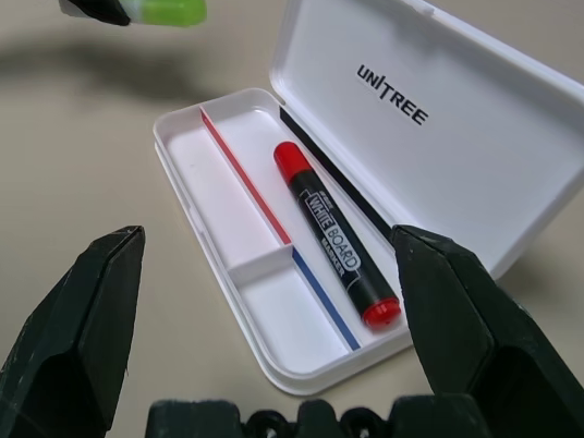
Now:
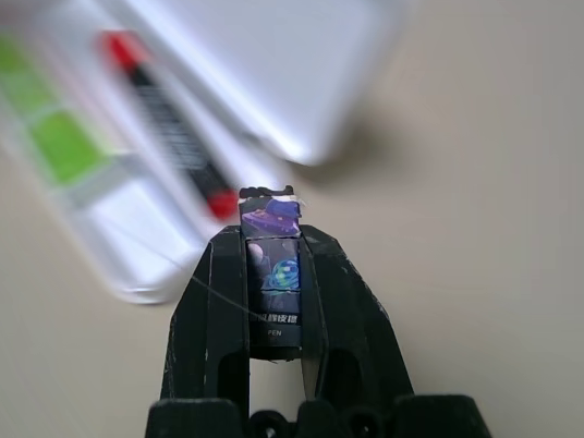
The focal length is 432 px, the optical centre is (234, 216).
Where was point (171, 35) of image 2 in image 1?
[338, 153]
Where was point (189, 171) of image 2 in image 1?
[344, 275]
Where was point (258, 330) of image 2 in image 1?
hidden
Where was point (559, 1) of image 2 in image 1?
out of view
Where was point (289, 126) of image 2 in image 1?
hidden
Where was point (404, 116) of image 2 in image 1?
[570, 258]
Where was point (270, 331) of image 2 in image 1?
hidden
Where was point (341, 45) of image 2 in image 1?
[527, 177]
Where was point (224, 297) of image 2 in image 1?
moved
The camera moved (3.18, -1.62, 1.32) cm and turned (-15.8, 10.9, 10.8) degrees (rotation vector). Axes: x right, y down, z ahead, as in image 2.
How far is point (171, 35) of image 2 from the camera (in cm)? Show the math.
In image 1: (338, 153)
Lens distortion: small
With the camera's turn undone = (338, 153) rotated by (15.8, -10.9, -10.8) degrees = (233, 14)
Shift in x = 233 − 171 = 62 px
Pixels from centre = 233 − 234 = -1 px
Depth = (focal length × move right − pixels from centre × move ahead) / shift = (432 × 3.18 − (-1) × 1.32) / 62 = (1373.76 − (-1.32)) / 62 = 1375.08 / 62 = 22.2 cm
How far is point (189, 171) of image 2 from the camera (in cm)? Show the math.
In image 1: (344, 275)
Lens distortion: small
With the camera's turn undone = (344, 275) rotated by (15.8, -10.9, -10.8) degrees = (258, 142)
Shift in x = 258 − 189 = 69 px
Pixels from centre = 258 − 234 = 24 px
Depth = (focal length × move right − pixels from centre × move ahead) / shift = (432 × 3.18 − 24 × 1.32) / 69 = (1373.76 − 31.68) / 69 = 1342.08 / 69 = 19.5 cm
